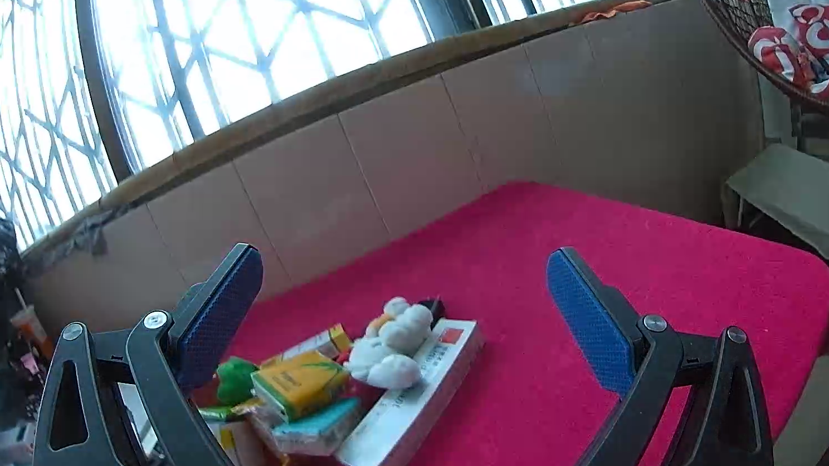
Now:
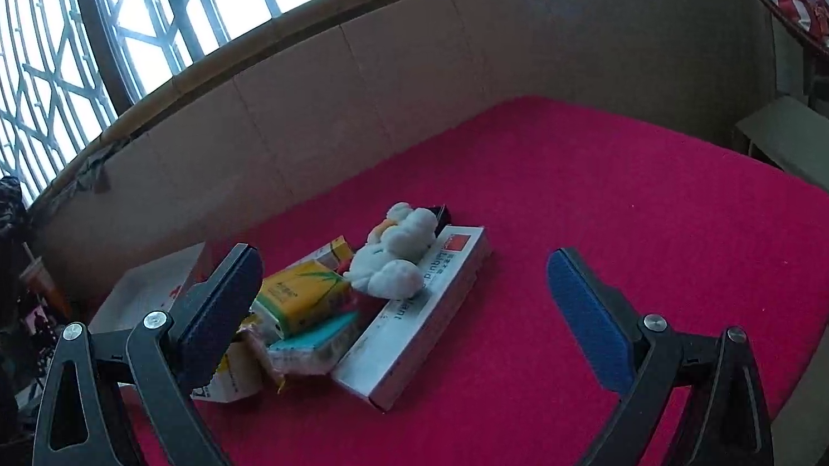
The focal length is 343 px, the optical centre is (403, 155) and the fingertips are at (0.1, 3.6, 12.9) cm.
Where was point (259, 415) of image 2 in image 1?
out of view
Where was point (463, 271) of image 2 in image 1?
[457, 363]
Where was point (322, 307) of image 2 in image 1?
[324, 395]
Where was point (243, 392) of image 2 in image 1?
out of view
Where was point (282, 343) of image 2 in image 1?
[287, 427]
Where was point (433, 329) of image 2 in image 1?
[431, 414]
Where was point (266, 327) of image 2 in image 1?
[269, 409]
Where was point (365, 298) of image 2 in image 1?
[365, 387]
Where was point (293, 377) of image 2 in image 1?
[298, 457]
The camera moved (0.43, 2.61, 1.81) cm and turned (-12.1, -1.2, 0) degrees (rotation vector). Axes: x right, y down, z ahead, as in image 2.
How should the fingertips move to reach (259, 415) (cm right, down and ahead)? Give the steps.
Same point in image 1: out of view, so can't triangulate
Depth ≈ 20.9 cm
Right of the camera ≈ -12.2 cm
Down from the camera ≈ 22.0 cm
From the fingertips = (right, down, depth) − fingertips = (-12.2, 22.0, 20.9) − (0.1, 3.6, 12.9) = (-12.3, 18.4, 8.0) cm
Between the fingers? no
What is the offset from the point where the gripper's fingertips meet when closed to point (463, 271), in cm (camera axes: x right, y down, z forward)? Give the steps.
Same point in image 1: (457, 363)
Lens distortion: too large to triangulate
Depth ≈ 26.2 cm
Right of the camera ≈ 4.8 cm
Down from the camera ≈ 9.4 cm
From the fingertips = (right, down, depth) − fingertips = (4.8, 9.4, 26.2) − (0.1, 3.6, 12.9) = (4.7, 5.8, 13.3) cm
Between the fingers? no
